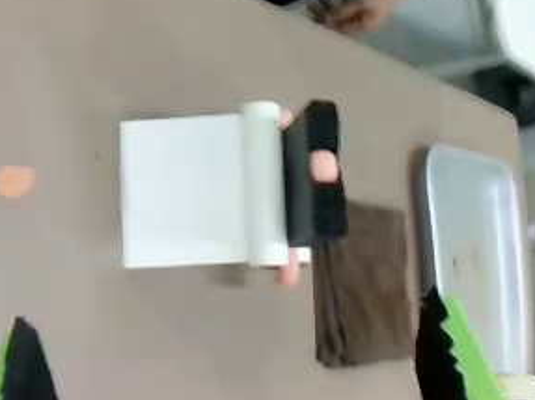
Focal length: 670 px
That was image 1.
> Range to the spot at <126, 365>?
439 mm.
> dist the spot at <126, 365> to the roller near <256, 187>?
150 mm.
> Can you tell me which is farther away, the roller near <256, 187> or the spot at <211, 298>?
The spot at <211, 298>.
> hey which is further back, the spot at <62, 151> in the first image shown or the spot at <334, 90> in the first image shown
The spot at <334, 90> in the first image shown.
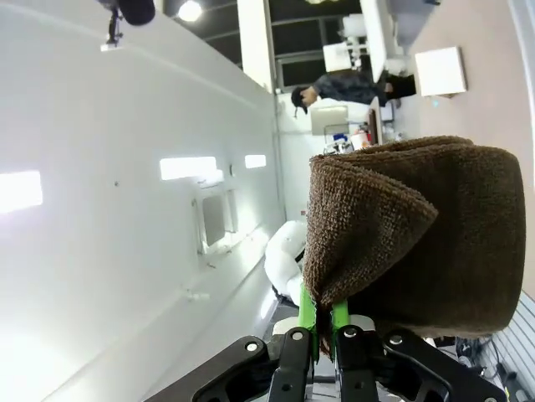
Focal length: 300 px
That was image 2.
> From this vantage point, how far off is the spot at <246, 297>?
3996 mm.
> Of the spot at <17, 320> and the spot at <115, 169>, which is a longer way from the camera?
The spot at <115, 169>.
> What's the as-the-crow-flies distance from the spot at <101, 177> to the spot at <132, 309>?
944 mm.
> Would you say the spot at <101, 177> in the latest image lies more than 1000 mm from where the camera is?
Yes.
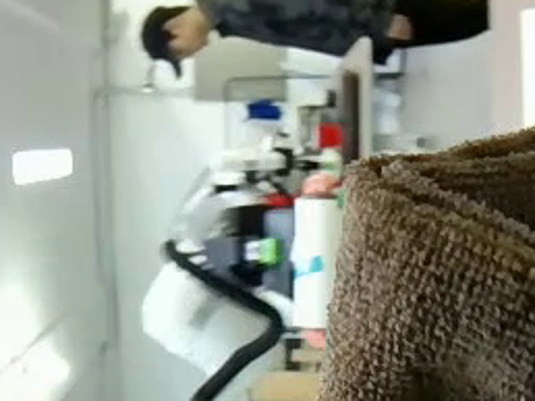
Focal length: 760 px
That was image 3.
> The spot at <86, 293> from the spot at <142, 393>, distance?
997 mm.
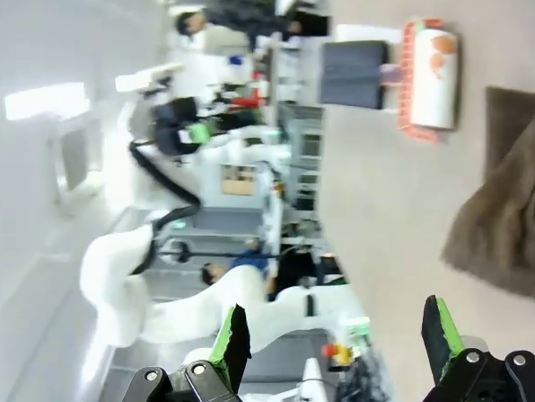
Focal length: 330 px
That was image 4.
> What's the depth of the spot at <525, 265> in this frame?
182 mm.
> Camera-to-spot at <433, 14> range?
300 mm.
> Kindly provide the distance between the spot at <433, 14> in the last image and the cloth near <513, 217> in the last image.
257 mm.
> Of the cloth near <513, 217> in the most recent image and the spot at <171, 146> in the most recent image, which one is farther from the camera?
The spot at <171, 146> in the most recent image.
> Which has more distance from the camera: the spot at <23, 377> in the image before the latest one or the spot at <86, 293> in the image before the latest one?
The spot at <86, 293> in the image before the latest one.
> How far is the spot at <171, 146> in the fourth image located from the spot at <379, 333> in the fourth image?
419 mm.
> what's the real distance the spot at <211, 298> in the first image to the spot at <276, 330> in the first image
84 mm.
